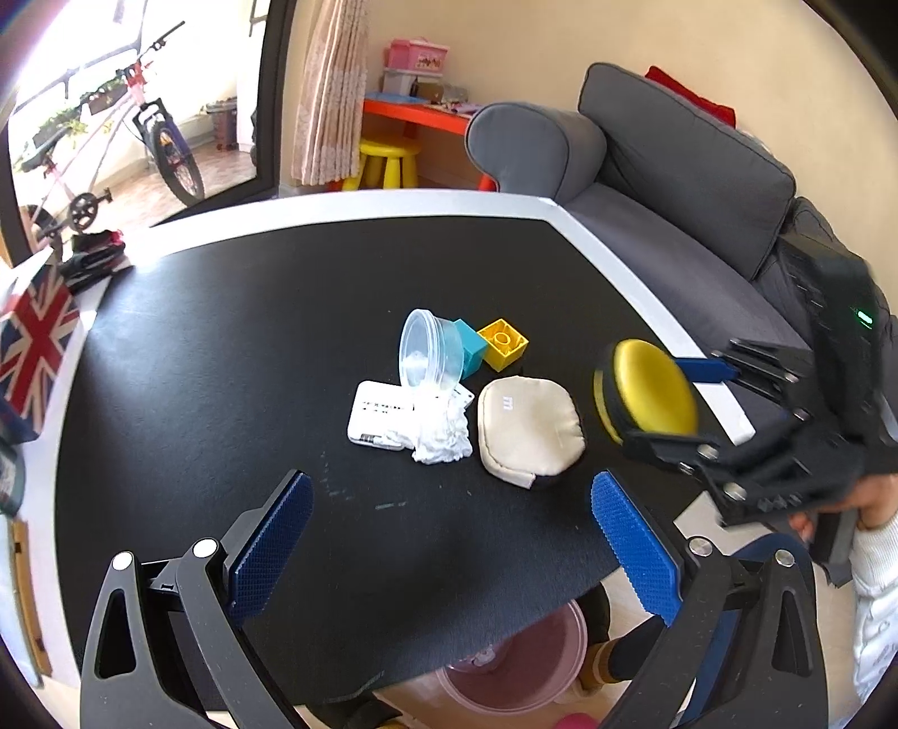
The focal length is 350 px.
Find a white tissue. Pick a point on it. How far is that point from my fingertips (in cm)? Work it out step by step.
Where the fingertips would meet: pixel (453, 470), depth ≈ 13.1 cm
White tissue: pixel (435, 429), depth ≈ 19.3 cm
Forward = object depth - fingertip depth = 19.3 - 13.1 = 6.2 cm
Right of the fingertips ≈ -1.0 cm
Down from the fingertips ≈ -0.7 cm
Straight-line distance = √(forward² + right² + down²) = √(6.2² + (-1.0)² + (-0.7)²) = 6.3 cm
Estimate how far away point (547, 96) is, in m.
1.024
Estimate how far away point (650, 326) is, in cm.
38.8
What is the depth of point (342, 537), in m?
0.177
